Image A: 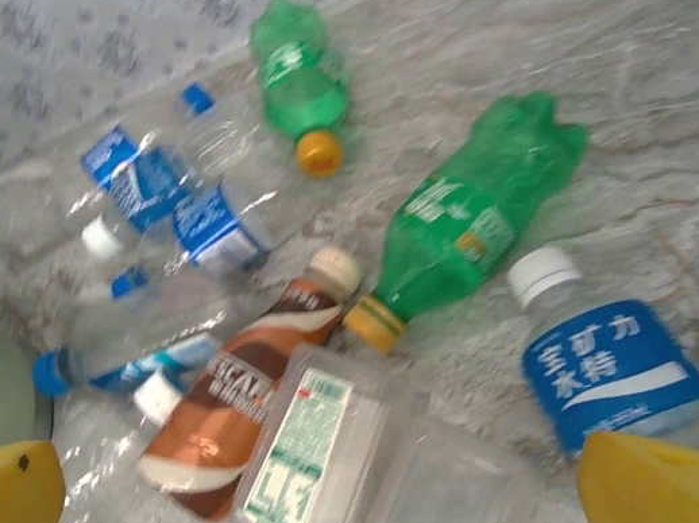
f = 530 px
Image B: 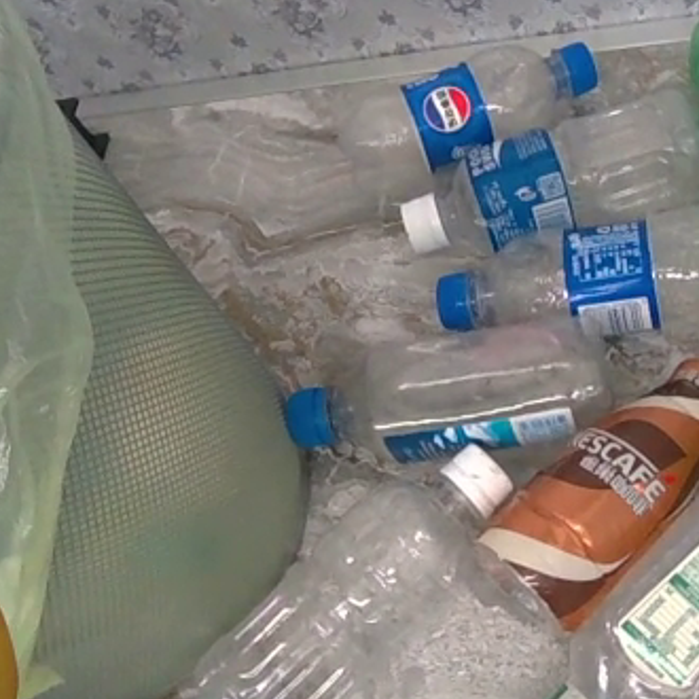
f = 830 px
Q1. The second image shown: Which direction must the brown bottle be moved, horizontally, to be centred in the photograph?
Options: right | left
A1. left

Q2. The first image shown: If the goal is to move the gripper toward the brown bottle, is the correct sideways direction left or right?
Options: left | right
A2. left

